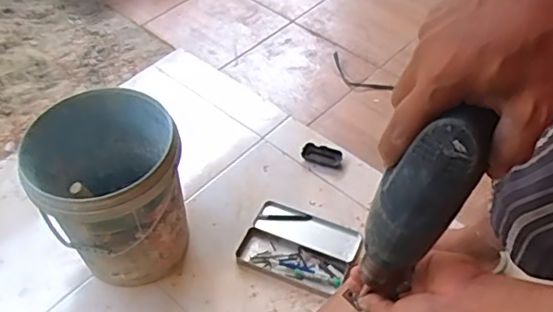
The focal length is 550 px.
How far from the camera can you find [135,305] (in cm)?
127.1

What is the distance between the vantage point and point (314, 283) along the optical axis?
1.274 m

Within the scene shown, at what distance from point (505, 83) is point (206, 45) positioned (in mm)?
1682

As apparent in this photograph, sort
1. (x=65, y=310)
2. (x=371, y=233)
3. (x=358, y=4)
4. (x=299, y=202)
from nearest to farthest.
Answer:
(x=371, y=233) < (x=65, y=310) < (x=299, y=202) < (x=358, y=4)

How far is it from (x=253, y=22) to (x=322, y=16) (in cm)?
25.1

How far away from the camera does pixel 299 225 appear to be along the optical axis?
1378 mm

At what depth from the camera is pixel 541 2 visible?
31.8 centimetres

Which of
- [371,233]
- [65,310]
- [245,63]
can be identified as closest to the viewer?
[371,233]

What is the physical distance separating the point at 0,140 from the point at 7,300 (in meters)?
0.543

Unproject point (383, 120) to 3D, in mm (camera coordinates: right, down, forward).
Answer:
(320, -105, 1663)

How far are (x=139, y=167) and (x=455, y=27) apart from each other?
3.589 feet

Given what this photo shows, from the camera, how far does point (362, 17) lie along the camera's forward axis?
6.587ft

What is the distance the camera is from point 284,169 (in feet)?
4.902

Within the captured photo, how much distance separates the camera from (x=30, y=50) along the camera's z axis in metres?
1.890

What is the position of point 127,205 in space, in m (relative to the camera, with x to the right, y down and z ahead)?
(-0.278, 0.092, 1.032)

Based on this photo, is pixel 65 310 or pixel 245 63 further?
pixel 245 63

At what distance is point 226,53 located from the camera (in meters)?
1.909

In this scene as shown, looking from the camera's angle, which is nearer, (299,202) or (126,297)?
(126,297)

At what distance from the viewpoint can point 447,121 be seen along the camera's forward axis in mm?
343

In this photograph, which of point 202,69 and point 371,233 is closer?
point 371,233

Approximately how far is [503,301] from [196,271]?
38.87 inches

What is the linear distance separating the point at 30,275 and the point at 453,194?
1.224m

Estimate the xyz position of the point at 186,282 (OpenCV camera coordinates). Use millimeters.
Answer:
(-210, 294, 1291)
